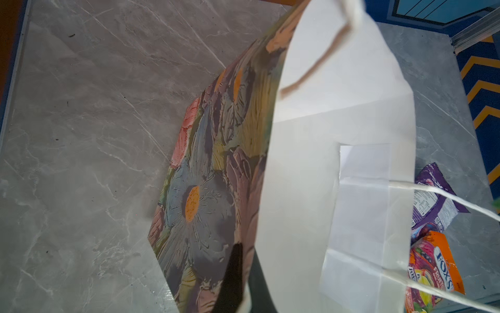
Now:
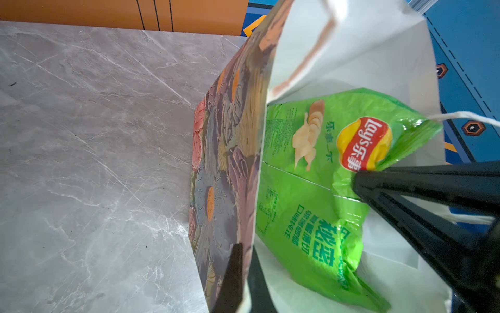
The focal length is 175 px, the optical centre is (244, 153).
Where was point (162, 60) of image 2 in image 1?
[214, 27]
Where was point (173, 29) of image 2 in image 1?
out of view
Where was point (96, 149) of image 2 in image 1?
[142, 115]
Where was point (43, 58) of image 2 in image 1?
[99, 11]
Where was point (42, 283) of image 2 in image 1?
[89, 232]
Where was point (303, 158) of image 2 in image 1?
moved
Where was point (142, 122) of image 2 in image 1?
[187, 94]
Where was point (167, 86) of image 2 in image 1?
[215, 58]
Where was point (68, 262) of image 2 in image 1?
[111, 219]
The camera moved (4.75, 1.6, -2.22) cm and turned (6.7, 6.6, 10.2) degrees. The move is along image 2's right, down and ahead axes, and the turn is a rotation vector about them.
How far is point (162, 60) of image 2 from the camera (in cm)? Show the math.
Same point in image 1: (214, 27)
Lens distortion: small, but non-square pixels can throw off triangulation
Depth by eye ≈ 44.3 cm
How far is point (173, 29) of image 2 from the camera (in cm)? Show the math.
Same point in image 1: out of view, so can't triangulate
Depth by eye ≈ 49.7 cm
